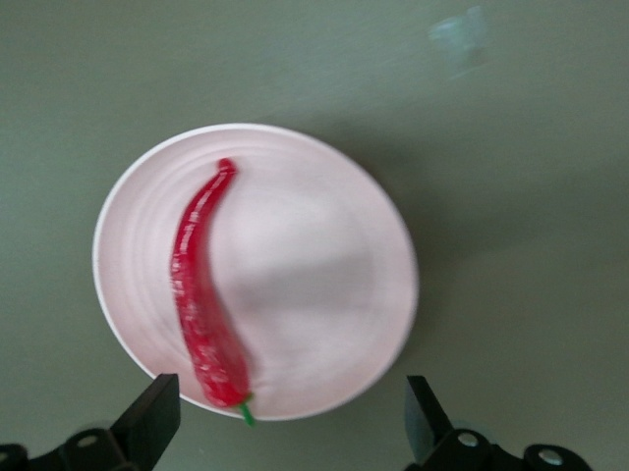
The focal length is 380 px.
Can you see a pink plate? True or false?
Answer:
true
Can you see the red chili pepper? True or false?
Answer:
true
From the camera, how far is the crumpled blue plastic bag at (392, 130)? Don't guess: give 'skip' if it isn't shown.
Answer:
skip
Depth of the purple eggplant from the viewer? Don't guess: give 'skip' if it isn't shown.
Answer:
skip
